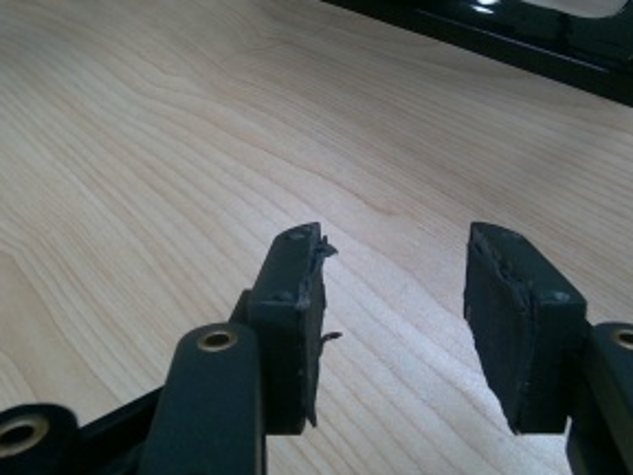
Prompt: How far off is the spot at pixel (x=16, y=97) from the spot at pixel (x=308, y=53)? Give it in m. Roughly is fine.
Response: 0.18

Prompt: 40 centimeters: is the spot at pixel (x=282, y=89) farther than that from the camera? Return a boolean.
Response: false

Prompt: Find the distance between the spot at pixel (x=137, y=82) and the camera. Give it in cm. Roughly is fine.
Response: 28

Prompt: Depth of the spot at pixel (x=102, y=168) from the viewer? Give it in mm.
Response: 245

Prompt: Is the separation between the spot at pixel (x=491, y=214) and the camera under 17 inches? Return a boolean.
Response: true

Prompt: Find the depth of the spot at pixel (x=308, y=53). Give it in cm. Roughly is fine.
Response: 25

